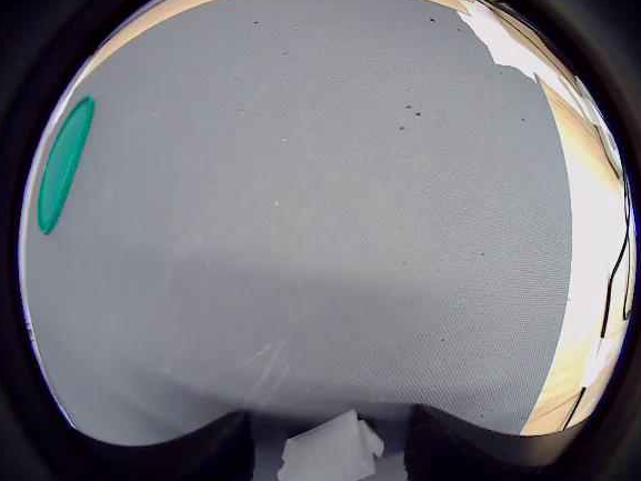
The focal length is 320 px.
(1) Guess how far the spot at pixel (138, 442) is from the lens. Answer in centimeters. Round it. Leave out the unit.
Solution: 8
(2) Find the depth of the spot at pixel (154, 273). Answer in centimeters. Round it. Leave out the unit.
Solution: 8
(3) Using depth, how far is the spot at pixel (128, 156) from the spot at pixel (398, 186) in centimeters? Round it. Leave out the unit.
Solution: 9
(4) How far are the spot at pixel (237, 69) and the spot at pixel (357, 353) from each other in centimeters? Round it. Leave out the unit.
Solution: 10
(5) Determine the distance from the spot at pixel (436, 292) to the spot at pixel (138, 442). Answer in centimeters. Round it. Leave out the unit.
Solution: 14
